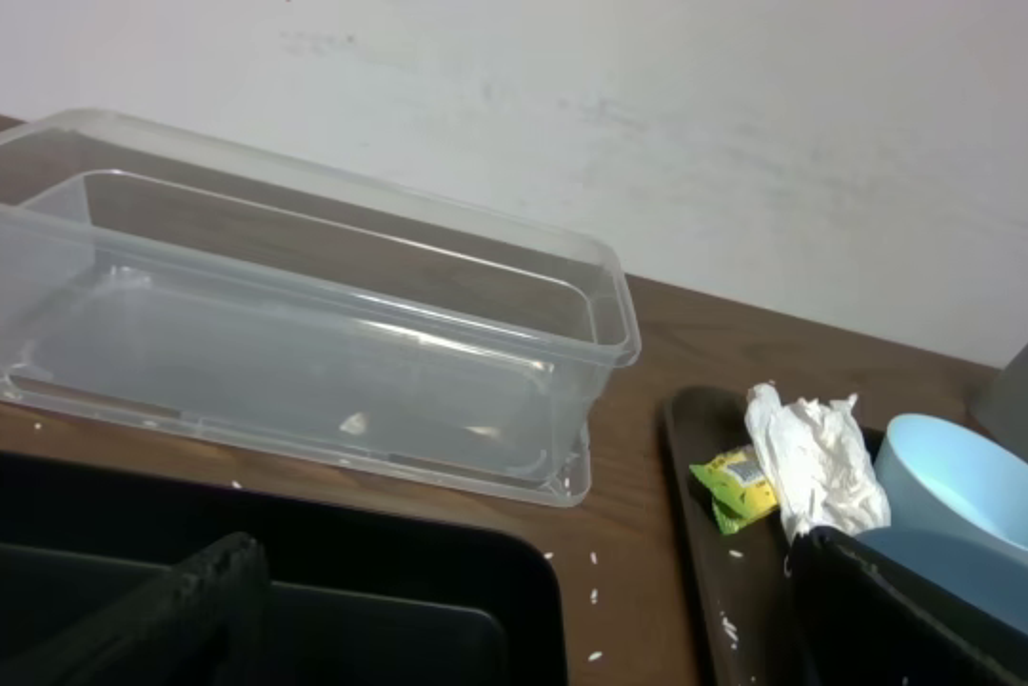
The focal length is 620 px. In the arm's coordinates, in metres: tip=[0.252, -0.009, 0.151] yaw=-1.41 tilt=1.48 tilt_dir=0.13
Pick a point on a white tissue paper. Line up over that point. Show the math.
White tissue paper: at (808, 437)
Where the gripper would land: below the picture
Error right in the picture ≈ 0.207 m
Error up in the picture ≈ 0.222 m
Picture right, in the arm's axes = (cos(yaw), sin(yaw)) = (cos(-1.41), sin(-1.41)) = (0.160, -0.987)
Picture up, in the arm's axes = (-sin(yaw), cos(yaw)) = (0.987, 0.160)
Move = error right · picture right + error up · picture up = 0.207 · (0.160, -0.987) + 0.222 · (0.987, 0.160) = (0.252, -0.169) m
Goal = tip + move = (0.252, -0.009) + (0.252, -0.169) = (0.504, -0.178) m
Length of the move = √(0.252² + (-0.169)²) = 0.303 m
Lined up before the move (within 0.02 m)? 0.303 ≥ 0.02, so no
